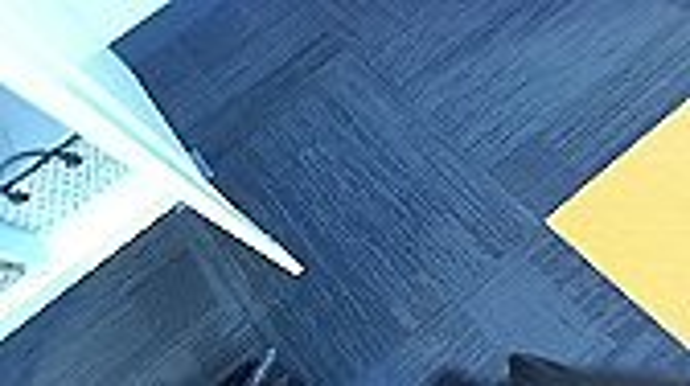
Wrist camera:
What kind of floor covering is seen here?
Dark blue patterned carpet.
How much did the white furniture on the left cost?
I can't tell its price from the photo.
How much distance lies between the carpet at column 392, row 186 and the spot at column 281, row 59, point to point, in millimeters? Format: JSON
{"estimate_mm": 524}
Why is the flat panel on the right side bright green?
It isn't green; the flat panel on the right is yellow.
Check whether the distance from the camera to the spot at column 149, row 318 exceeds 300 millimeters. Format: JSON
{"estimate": true}
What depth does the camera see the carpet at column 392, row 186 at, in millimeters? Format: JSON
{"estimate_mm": 852}
